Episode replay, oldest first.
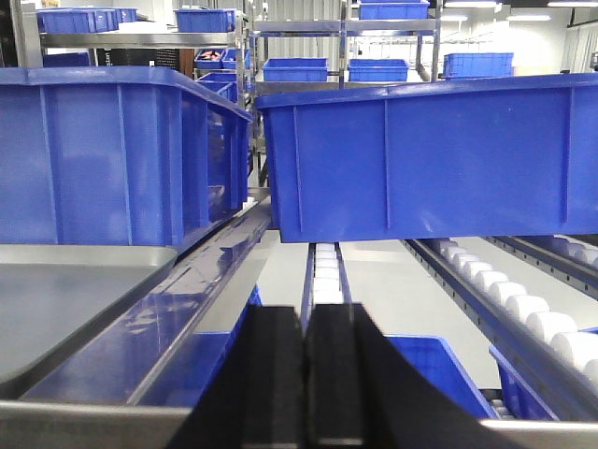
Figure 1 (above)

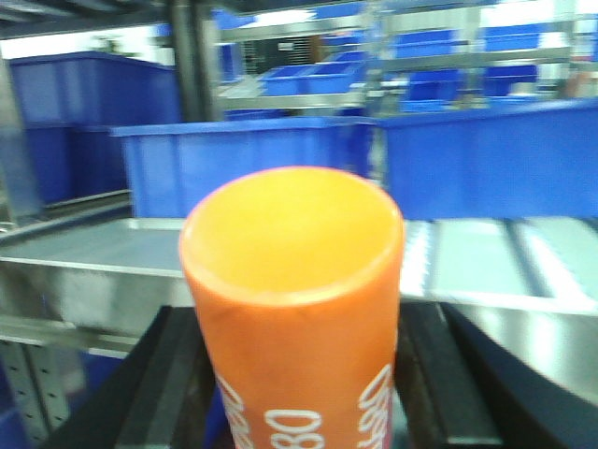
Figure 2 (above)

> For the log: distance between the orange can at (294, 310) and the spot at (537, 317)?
Approximately 13.7 in
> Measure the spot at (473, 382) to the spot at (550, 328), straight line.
Approximately 12.7 in
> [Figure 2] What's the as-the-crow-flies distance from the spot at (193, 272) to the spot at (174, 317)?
Approximately 1.2 in
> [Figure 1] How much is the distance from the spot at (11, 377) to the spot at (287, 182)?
Approximately 14.2 in
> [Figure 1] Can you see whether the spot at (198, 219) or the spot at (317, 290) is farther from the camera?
The spot at (198, 219)
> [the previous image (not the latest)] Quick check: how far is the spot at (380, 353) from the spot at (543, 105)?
Approximately 19.3 in
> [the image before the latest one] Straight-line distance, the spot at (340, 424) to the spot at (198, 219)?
Approximately 18.1 in
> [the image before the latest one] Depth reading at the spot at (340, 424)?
Approximately 2.9 in
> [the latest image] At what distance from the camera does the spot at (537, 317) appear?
Approximately 14.2 in
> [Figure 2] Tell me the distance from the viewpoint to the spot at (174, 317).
Approximately 4.3 in
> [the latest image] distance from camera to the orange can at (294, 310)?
Approximately 2.9 in
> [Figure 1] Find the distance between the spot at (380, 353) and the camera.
Approximately 3.6 in
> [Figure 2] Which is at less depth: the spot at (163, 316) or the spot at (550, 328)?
The spot at (163, 316)
